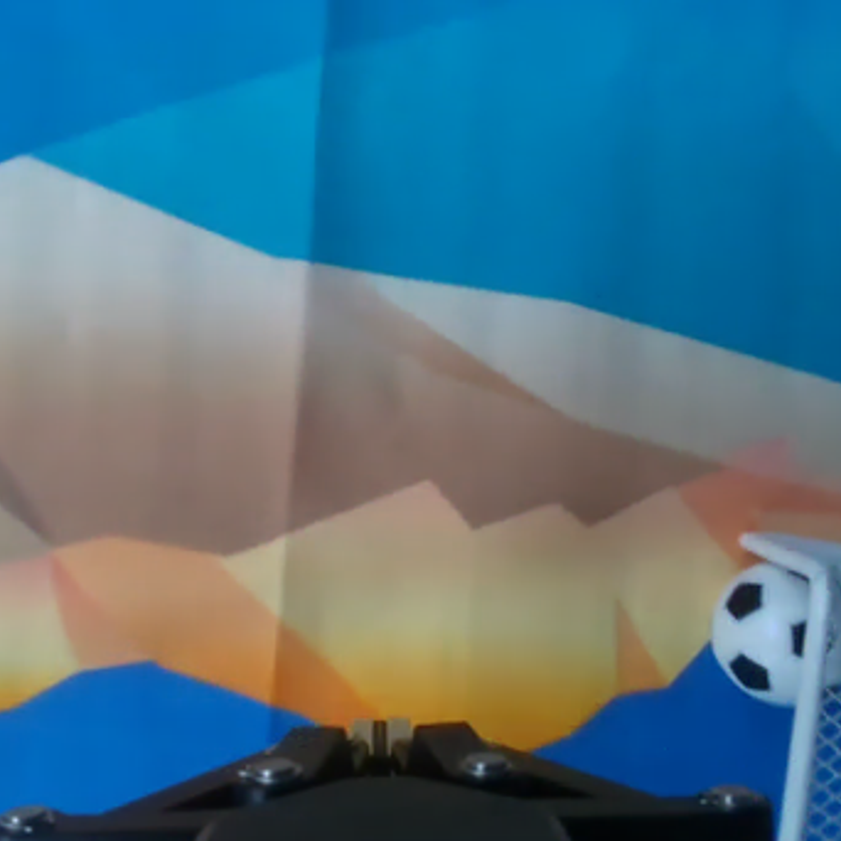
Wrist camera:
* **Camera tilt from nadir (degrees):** 1°
